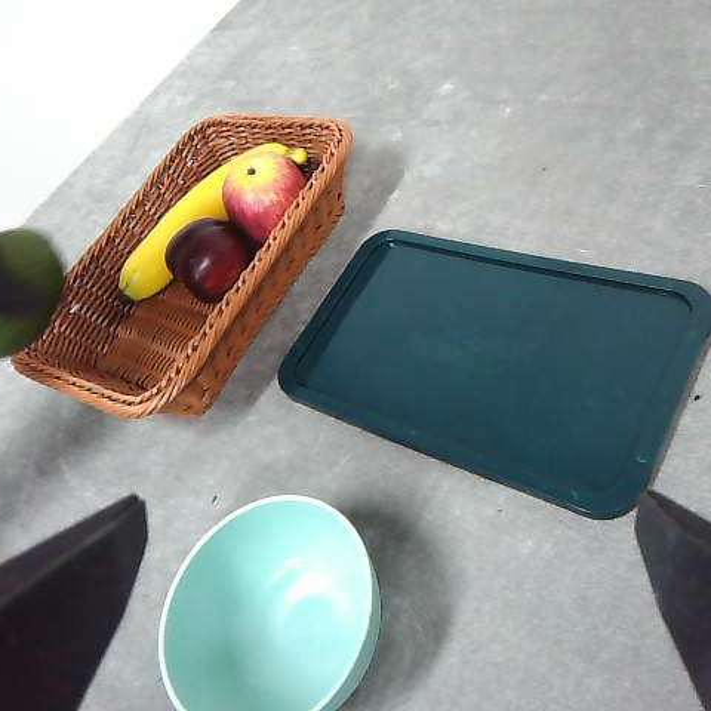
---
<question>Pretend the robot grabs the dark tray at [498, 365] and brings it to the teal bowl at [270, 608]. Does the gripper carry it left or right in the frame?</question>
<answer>left</answer>
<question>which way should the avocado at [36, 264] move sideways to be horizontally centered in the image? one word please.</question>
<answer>right</answer>
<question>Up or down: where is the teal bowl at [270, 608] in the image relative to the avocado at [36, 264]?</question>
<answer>down</answer>
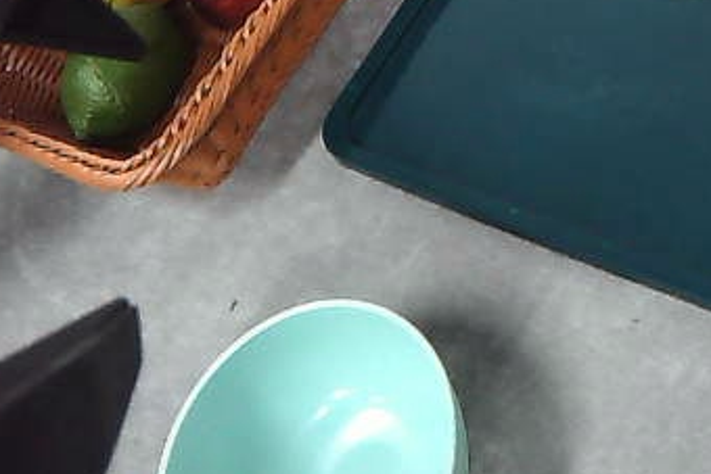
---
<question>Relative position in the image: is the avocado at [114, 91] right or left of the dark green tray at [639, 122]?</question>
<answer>left</answer>
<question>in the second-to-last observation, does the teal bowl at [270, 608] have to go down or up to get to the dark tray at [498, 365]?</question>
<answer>up</answer>
